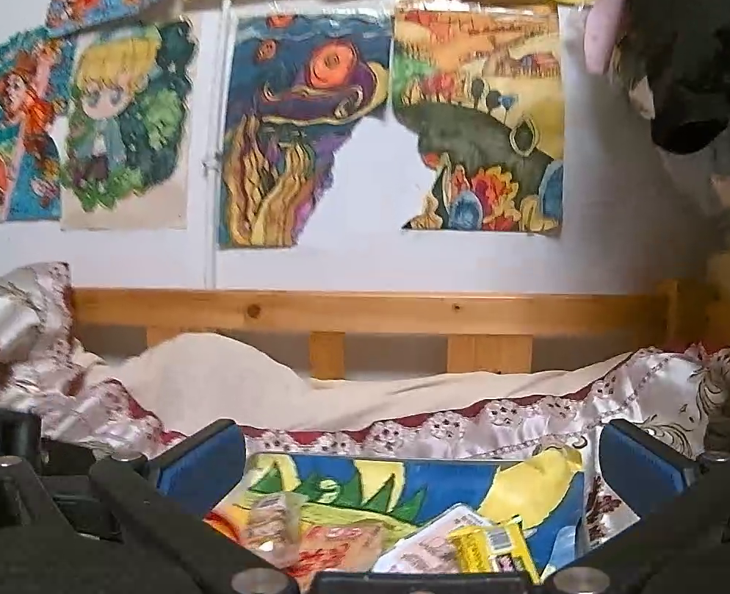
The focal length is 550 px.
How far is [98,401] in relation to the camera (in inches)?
23.00

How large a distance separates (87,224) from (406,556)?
0.723 m

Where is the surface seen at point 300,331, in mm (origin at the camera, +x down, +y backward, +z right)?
(46, -737, -86)

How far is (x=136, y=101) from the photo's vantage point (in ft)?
2.601

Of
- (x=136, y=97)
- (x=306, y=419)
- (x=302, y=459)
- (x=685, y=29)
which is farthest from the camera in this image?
(x=136, y=97)

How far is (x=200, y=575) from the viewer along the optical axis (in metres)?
0.058

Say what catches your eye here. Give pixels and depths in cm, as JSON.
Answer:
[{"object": "yellow packet", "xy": [489, 550], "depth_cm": 34.6}]

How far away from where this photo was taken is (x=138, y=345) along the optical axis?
2.513ft

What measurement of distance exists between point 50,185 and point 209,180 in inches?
12.28

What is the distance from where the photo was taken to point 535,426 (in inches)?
22.40

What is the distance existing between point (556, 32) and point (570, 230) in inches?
11.83

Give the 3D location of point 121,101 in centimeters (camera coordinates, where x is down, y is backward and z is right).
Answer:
(-31.2, -79.6, -40.3)

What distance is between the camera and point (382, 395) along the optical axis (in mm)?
666

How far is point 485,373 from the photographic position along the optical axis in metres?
0.691

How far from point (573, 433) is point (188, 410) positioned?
457 mm

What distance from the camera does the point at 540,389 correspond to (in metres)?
0.633

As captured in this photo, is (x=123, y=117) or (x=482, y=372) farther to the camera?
(x=123, y=117)

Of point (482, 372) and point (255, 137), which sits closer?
point (482, 372)
